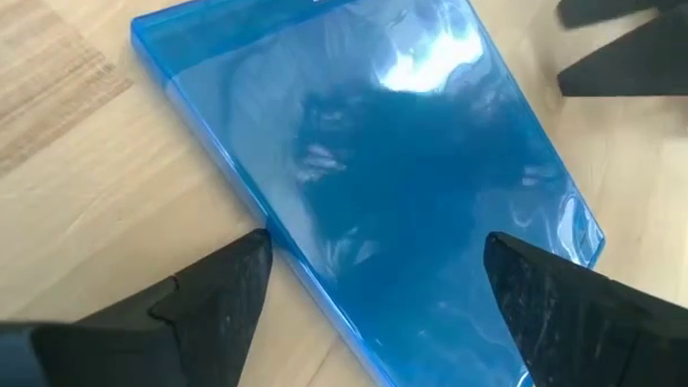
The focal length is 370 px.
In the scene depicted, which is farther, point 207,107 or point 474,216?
point 474,216

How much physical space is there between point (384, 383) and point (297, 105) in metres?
0.09

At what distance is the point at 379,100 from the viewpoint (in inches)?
5.05

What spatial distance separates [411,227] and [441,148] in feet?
0.11

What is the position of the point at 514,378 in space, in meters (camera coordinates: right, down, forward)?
(0.062, 0.068, 0.133)

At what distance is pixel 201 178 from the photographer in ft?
0.32

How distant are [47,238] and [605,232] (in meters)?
0.22

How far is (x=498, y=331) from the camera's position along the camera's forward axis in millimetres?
134

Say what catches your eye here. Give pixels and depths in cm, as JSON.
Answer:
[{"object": "case", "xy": [366, 151], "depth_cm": 12.2}]

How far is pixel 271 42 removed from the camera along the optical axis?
0.362ft

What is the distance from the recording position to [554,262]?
0.279 feet

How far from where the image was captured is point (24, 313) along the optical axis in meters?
0.07

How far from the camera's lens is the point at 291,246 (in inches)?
4.03

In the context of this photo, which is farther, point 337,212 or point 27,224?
point 337,212

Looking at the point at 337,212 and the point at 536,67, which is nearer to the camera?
the point at 337,212

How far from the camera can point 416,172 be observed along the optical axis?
131 millimetres

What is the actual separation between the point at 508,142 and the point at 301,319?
11.3cm

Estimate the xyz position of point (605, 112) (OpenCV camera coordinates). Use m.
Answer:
(0.143, -0.044, 0.201)
